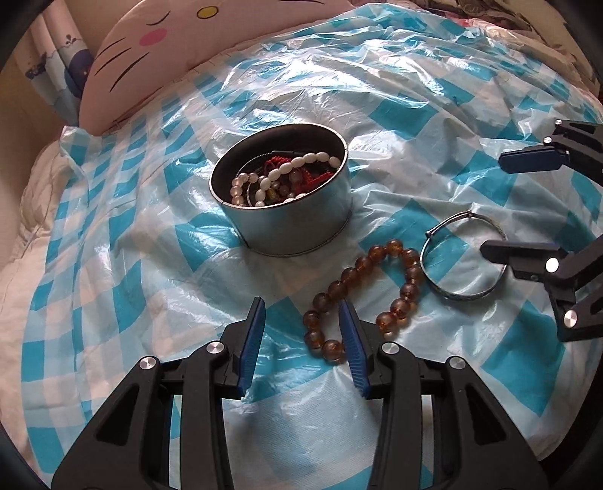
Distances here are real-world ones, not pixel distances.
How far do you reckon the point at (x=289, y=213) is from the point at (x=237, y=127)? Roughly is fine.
Close to 19 cm.
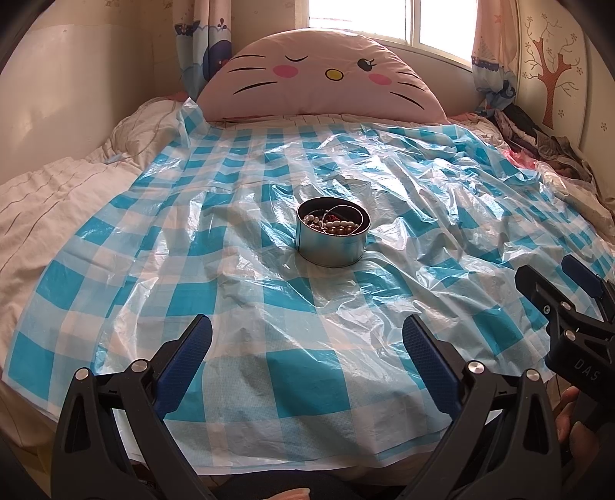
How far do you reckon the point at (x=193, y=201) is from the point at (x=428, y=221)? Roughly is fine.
Close to 40 cm.
